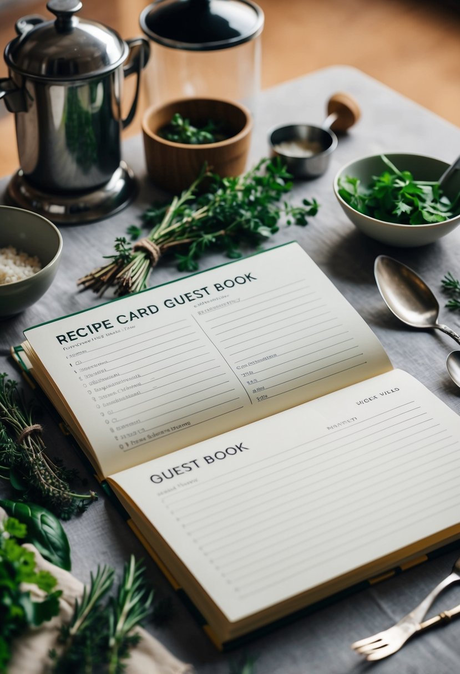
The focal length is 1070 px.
Input: How long is the coffee pot handle located at [135, 67] in reality?
Output: My estimate is 80 mm.
Input: How long is the book page located at [202, 356], measured along its longest visible side?
Output: I'd guess 233 mm.
Input: How broad is the wooden bowl located at [193, 158]?
Output: 98 mm or so.
Input: Which one's nearer, the coffee pot handle located at [135, 67] or the book page located at [202, 356]?
Output: That's the book page.
